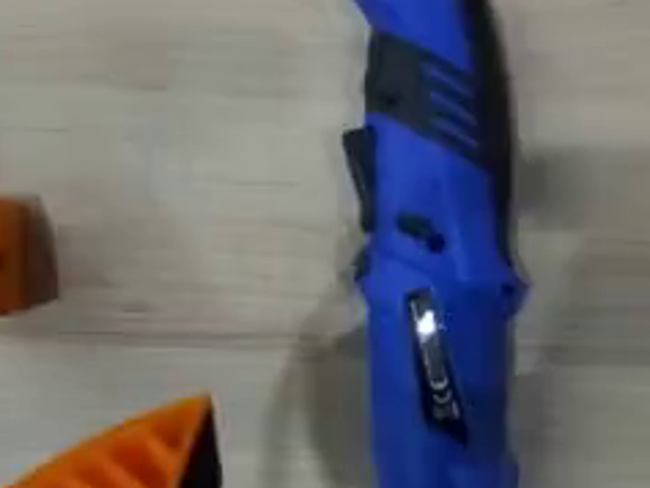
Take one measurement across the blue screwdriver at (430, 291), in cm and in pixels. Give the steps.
True span ≈ 5.3 cm
Endpoints: (363, 297), (524, 285)
Span in pixels = √((524 − 363)² + (297 − 285)²) = 161 px
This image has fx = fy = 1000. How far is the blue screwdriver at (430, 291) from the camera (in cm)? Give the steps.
Distance from the camera = focal length × true span / span in pixels = 1000 × 5.3 / 161 = 32.9 cm
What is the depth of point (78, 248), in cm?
35.9
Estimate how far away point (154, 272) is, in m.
0.360
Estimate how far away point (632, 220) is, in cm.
35.6
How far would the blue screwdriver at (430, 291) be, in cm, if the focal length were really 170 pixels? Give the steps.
Distance from the camera = focal length × true span / span in pixels = 170 × 5.3 / 161 = 5.6 cm
